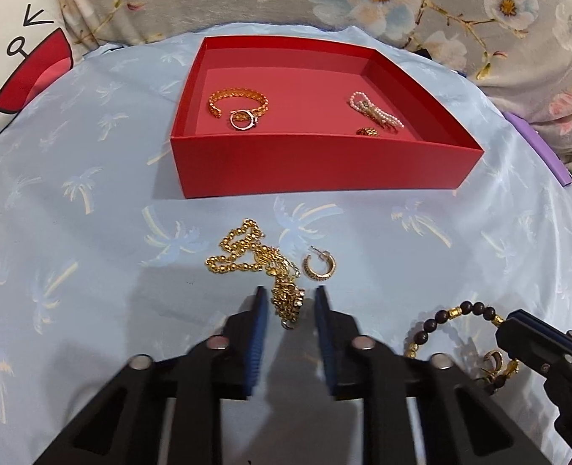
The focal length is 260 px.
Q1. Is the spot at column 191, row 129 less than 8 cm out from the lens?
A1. no

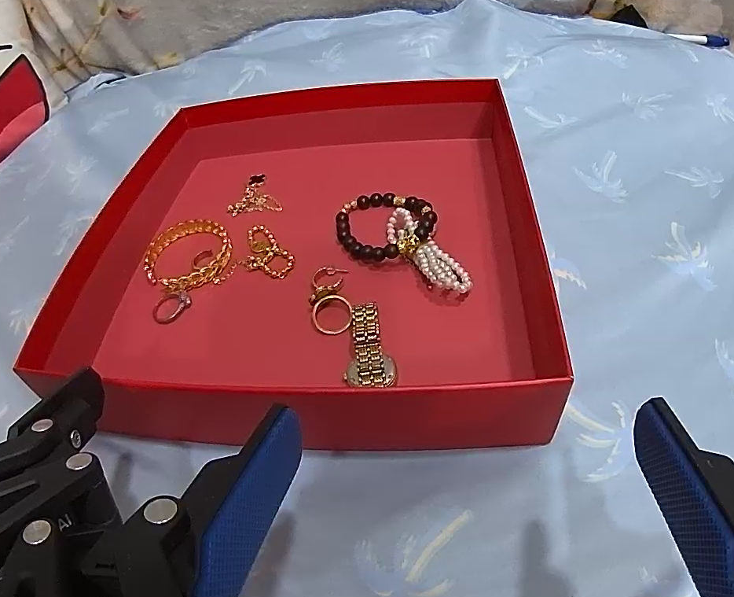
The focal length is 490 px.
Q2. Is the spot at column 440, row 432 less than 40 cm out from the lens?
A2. yes

